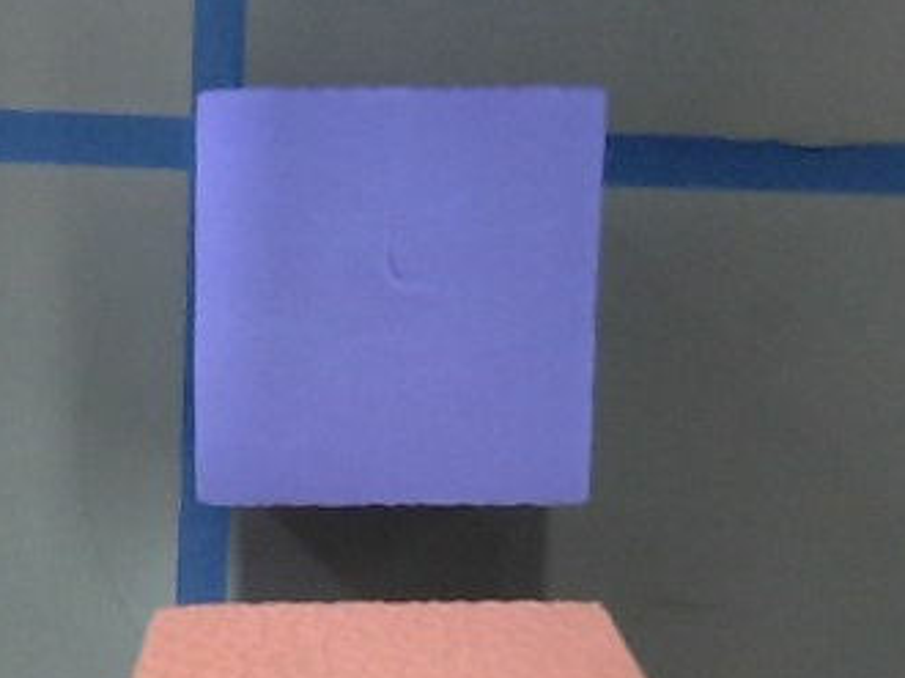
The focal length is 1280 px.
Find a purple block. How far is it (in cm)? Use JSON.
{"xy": [393, 240], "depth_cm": 18.6}
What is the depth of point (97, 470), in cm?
25.7
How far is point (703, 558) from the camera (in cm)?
25.6
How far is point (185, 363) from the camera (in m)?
0.254
